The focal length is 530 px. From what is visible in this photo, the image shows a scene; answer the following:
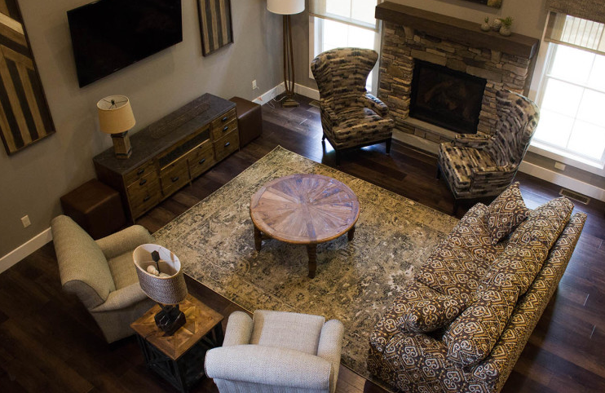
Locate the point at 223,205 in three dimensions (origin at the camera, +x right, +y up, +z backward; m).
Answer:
(-0.83, -0.10, -5.60)

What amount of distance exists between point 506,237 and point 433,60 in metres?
2.43

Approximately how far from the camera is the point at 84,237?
13.6 ft

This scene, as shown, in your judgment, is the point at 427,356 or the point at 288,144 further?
the point at 288,144

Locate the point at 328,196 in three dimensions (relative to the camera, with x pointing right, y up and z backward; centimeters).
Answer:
(24, 0, -498)

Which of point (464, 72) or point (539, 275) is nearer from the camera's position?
point (539, 275)

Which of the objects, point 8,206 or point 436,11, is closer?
point 8,206

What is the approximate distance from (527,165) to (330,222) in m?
2.73

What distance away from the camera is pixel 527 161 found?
19.7 feet

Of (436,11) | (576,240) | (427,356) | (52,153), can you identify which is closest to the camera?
(427,356)

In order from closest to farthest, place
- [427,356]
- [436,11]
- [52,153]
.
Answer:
[427,356] < [52,153] < [436,11]

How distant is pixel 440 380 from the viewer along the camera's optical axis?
349 cm

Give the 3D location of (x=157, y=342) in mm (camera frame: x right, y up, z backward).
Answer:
(-973, -984, -3584)

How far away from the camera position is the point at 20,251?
4.97m

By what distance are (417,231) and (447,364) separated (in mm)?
2030

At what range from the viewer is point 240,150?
21.1 ft

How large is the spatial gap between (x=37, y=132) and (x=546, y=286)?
14.2ft

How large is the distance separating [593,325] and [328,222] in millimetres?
2367

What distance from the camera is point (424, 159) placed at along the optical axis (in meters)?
6.38

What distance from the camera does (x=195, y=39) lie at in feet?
19.3

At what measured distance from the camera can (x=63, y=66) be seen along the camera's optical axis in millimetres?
4679

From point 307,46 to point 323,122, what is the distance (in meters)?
1.44

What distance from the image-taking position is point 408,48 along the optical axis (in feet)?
20.2
